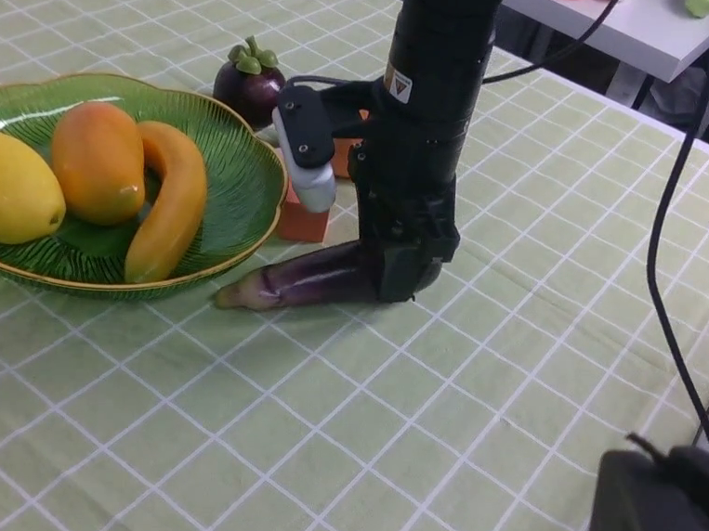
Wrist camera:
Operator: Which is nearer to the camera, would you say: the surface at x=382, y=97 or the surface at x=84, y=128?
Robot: surface at x=382, y=97
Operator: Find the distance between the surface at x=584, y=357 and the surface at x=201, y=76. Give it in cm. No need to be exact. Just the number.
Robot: 40
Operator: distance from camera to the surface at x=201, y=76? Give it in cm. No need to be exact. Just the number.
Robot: 74
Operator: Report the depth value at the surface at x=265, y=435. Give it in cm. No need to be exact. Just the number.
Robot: 47
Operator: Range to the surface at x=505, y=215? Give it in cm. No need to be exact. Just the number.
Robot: 68
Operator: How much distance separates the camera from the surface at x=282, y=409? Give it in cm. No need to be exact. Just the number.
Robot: 49
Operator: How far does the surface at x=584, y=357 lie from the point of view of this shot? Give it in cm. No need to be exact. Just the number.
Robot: 57
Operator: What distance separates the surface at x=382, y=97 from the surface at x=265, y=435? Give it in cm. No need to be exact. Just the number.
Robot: 20
